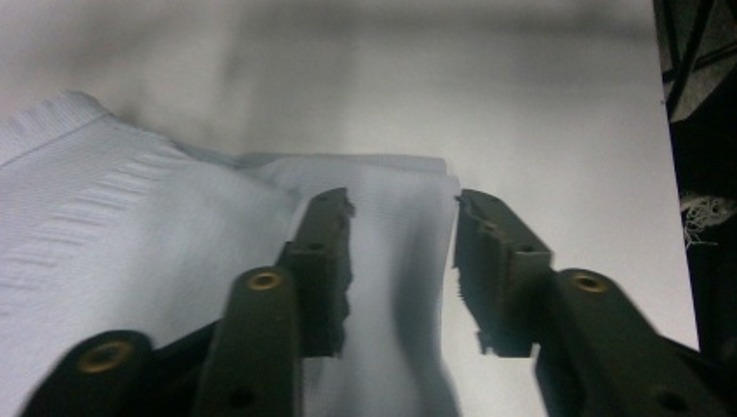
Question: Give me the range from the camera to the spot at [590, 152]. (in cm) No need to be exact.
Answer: approximately 16 centimeters

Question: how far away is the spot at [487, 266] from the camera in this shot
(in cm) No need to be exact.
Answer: approximately 8 centimeters

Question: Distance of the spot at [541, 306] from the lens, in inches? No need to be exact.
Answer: approximately 3 inches

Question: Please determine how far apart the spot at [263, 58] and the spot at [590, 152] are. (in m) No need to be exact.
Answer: approximately 0.16 meters

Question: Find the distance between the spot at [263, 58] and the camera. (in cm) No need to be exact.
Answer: approximately 19 centimeters

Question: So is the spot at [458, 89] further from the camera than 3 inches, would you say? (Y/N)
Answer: Y

